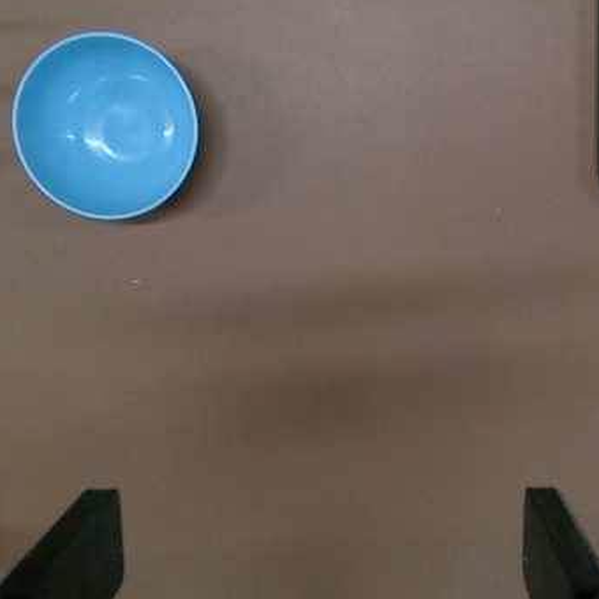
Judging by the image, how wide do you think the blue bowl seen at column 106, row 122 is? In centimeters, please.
13.1cm.

